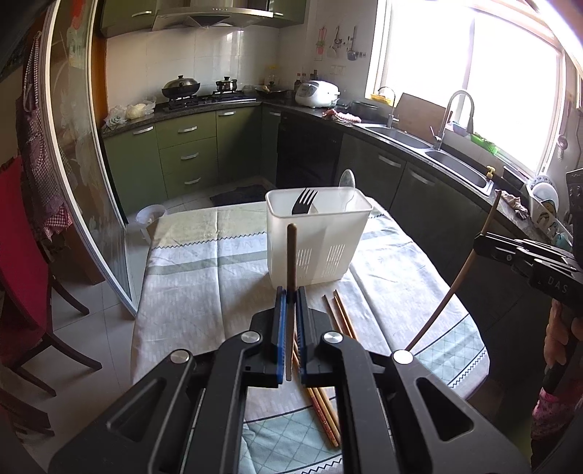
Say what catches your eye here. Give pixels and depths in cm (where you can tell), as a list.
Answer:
- pale spoon (347, 182): 33.4 cm
- dark fork (304, 202): 32.7 cm
- red chair (21, 255)
- white utensil caddy (317, 244): 31.0 cm
- tablecloth (189, 292): 34.9 cm
- glass door panel (72, 164)

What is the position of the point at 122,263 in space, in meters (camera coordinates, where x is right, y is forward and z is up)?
(-0.994, 1.059, -0.144)

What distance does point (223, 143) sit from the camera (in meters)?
1.625

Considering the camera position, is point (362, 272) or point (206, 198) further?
point (206, 198)

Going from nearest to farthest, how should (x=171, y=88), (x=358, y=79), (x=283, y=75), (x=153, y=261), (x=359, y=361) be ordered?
(x=359, y=361) → (x=153, y=261) → (x=171, y=88) → (x=358, y=79) → (x=283, y=75)

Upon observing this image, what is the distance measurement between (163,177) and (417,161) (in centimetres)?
167.2

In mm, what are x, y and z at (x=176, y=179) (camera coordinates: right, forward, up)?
(-896, 1568, 470)

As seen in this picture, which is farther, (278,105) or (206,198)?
(206,198)

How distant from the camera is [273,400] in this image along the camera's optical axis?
23.5 centimetres

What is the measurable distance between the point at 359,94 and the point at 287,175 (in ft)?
2.913

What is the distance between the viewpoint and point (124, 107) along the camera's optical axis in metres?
1.113

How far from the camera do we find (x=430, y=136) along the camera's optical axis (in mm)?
1089

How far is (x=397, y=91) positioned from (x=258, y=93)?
119.7 centimetres

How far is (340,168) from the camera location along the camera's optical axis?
1.213m

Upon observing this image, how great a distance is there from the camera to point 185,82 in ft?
4.109

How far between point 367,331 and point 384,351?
0.045 meters

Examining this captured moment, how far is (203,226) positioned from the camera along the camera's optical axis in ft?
1.563

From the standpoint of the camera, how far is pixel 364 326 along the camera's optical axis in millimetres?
329
